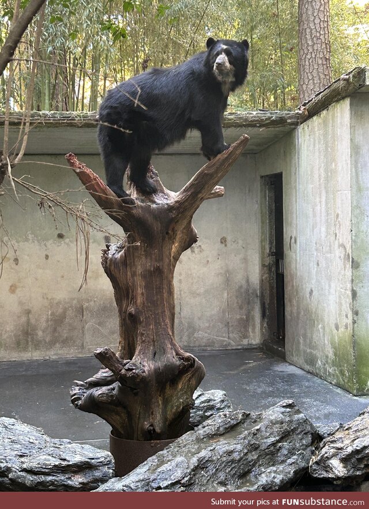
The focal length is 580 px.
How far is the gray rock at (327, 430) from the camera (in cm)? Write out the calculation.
Edge pixels: (318, 436), (341, 423)
True span ~ 15.1 cm
Apparent span = sqrt((341 - 318)**2 + (436 - 423)**2) = 26 px
Depth = focal length * true span / apparent span = 580 * 15.1 / 26 = 336.8 cm
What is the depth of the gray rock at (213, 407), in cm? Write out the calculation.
Edge pixels: (190, 409), (232, 409)
True span ~ 28.0 cm
Apparent span = 232 - 190 = 42 px
Depth = focal length * true span / apparent span = 580 * 28.0 / 42 = 386.7 cm
